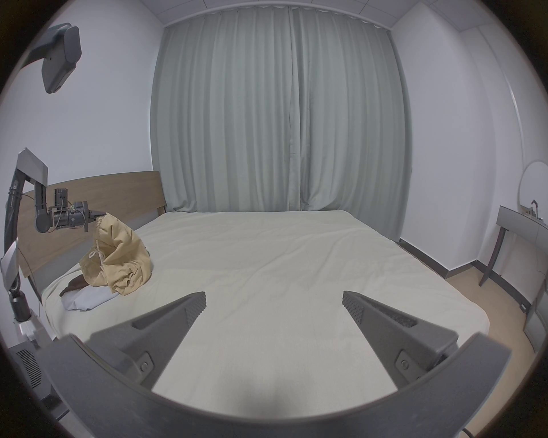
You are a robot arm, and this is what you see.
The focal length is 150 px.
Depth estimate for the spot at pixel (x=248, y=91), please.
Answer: Roughly 1.118 m.
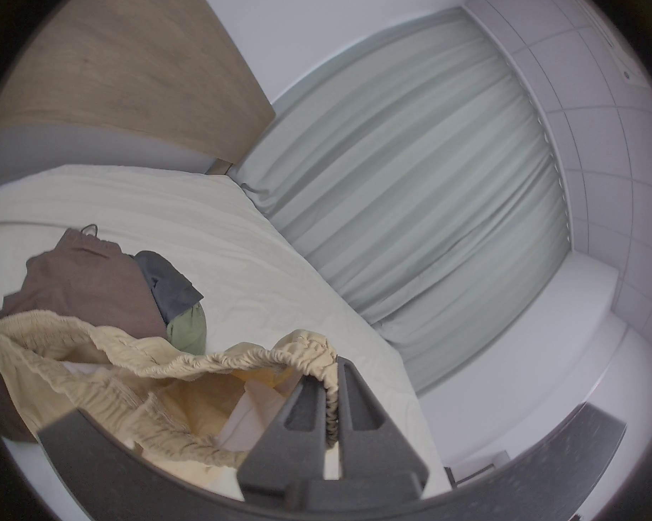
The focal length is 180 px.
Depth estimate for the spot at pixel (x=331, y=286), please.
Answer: Roughly 1.315 m.
